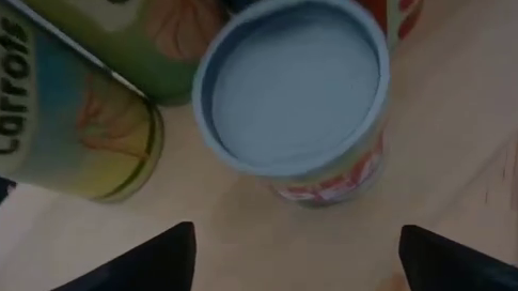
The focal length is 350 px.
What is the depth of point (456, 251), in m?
0.085
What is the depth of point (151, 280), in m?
0.073
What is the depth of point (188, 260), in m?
0.095
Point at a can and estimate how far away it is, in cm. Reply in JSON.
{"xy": [38, 121], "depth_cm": 12.9}
